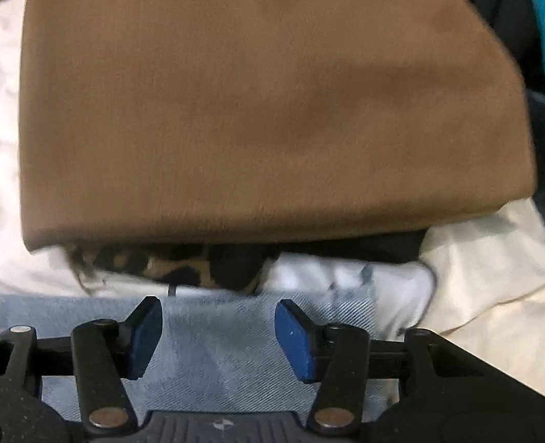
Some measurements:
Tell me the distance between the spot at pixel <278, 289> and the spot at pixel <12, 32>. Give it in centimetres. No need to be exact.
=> 36 cm.
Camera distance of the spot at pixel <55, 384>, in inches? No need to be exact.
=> 6 in.
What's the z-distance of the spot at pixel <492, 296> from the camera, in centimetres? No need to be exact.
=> 19 cm.
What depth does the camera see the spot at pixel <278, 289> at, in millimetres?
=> 181 mm.
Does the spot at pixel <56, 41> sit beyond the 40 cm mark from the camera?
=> Nope.
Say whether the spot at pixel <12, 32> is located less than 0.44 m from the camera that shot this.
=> Yep.
